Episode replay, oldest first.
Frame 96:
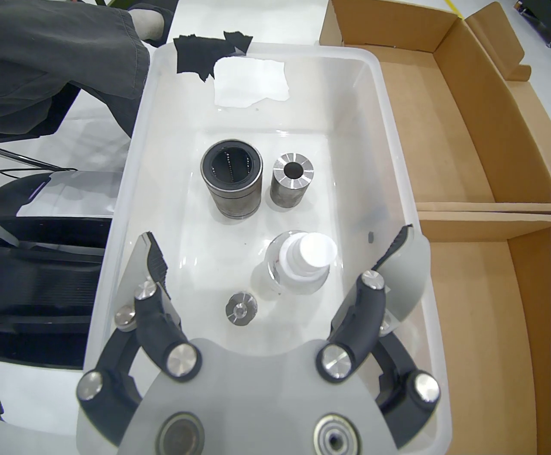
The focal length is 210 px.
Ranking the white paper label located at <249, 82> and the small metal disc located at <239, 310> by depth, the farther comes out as the white paper label.
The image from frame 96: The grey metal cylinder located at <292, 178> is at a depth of twenty centimetres.
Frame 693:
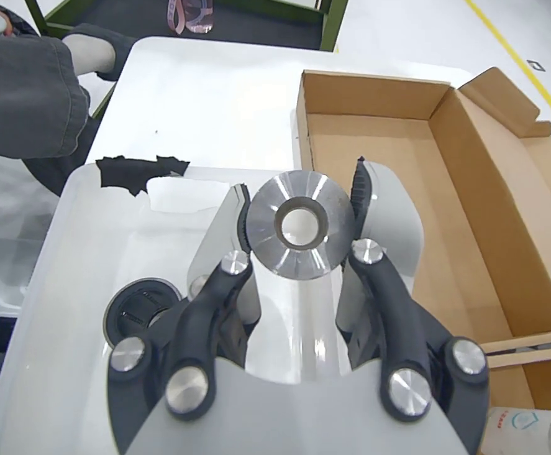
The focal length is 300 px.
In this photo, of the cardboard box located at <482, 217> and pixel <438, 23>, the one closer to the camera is the cardboard box located at <482, 217>.
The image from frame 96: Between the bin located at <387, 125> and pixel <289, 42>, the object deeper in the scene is pixel <289, 42>.
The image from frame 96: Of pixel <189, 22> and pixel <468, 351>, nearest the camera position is pixel <468, 351>.
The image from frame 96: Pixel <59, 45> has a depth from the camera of twenty-four centimetres.
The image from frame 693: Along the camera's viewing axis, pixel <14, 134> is thirty-eight centimetres out.
